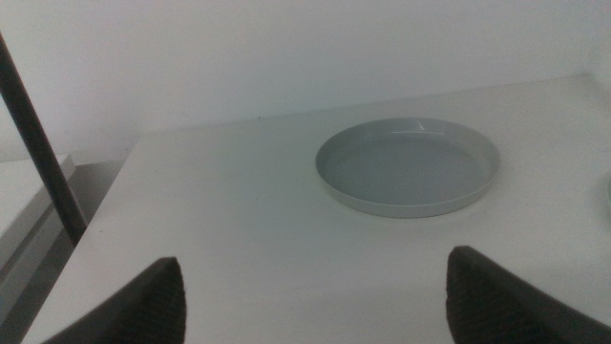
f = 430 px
[request] Which vertical edge of the picture, left or right, is nearest to the grey-blue bowl at <409, 164>?
[reply] right
[request] Gust hitting the grey-blue bowl at <409, 164> on its outward-facing side: would it move right or left in the photo?
[reply] left
